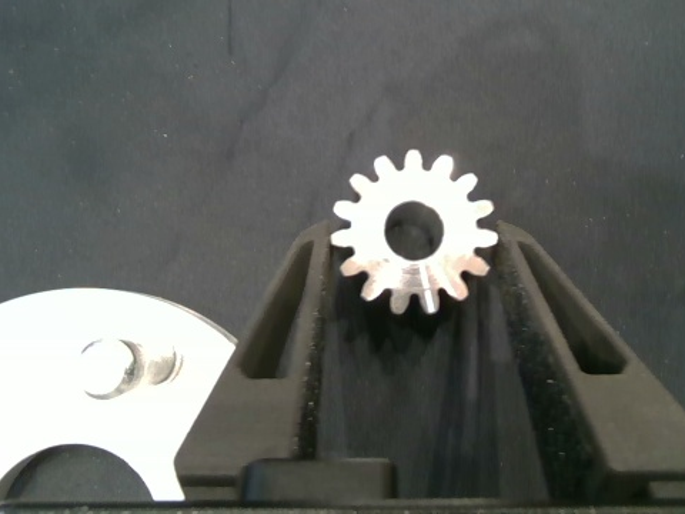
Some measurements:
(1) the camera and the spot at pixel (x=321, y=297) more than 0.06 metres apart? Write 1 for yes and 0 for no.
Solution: 1
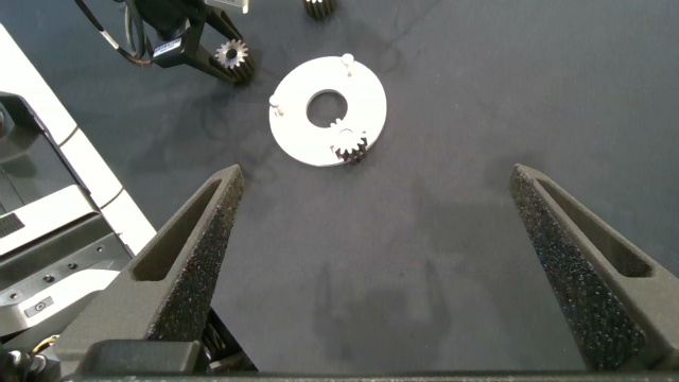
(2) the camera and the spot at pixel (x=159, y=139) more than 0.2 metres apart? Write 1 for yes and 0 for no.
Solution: 1
